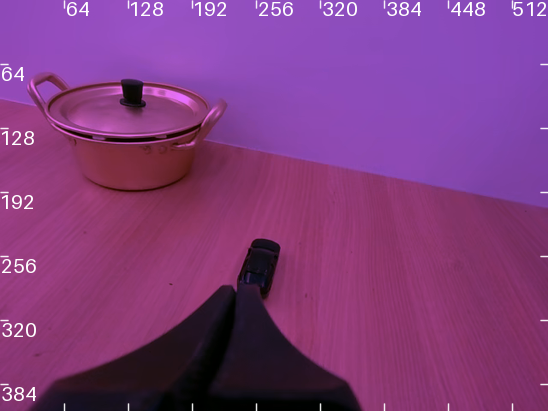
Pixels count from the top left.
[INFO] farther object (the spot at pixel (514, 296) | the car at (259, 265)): spot at pixel (514, 296)
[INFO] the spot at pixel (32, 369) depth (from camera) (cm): 20.5
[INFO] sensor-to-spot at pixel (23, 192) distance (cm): 34.1
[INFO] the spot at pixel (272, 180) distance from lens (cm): 42.7
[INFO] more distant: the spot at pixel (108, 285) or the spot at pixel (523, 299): spot at pixel (523, 299)
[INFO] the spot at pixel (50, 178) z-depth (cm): 36.5
